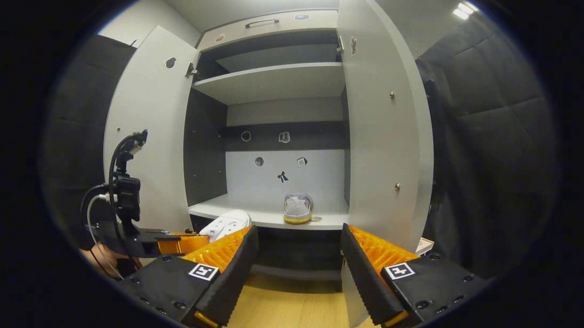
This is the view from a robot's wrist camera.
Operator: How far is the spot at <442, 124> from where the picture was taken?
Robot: 673 mm.
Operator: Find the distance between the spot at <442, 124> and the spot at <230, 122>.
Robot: 1136 mm.
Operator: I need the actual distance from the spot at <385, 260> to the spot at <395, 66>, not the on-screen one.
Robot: 171 mm.
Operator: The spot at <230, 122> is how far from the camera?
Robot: 673 mm.
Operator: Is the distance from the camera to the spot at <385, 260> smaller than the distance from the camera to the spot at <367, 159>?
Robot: Yes.
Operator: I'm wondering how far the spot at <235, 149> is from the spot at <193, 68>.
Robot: 399 mm.
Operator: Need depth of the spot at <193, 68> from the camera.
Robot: 391 mm.
